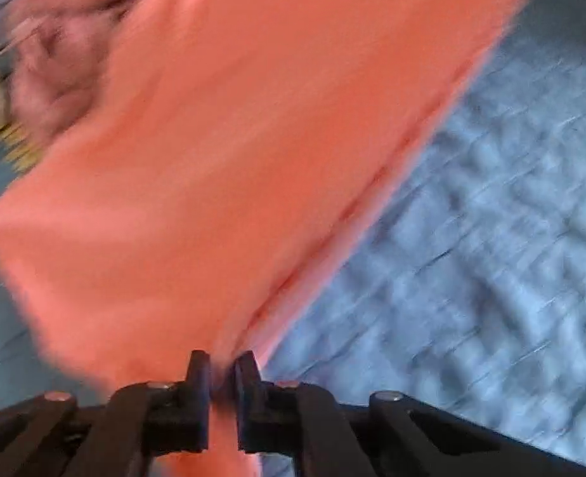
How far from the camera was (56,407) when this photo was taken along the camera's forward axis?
0.08 metres

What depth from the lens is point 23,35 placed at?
0.36 m

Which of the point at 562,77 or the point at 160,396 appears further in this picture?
the point at 562,77

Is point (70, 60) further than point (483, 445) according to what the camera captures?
Yes

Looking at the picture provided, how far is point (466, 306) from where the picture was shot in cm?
19.3

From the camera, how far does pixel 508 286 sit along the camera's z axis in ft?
0.64

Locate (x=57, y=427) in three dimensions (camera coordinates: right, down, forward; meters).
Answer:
(-0.041, 0.034, 0.072)

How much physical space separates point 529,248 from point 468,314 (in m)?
0.05

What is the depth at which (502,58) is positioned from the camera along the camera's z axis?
284 mm

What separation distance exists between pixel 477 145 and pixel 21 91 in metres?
0.36

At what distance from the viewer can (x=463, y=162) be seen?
0.24 m

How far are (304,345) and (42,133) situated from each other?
0.29m

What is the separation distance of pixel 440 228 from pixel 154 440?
0.17 m

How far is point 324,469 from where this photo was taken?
67 millimetres

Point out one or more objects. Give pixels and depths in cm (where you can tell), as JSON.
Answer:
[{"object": "salmon-pink towel", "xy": [255, 130]}, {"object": "blue quilted bed cover", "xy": [555, 225], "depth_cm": 20.4}]

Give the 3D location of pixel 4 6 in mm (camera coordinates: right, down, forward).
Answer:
(-405, -347, 529)

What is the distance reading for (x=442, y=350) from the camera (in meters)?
0.18

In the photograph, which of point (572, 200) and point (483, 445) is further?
point (572, 200)
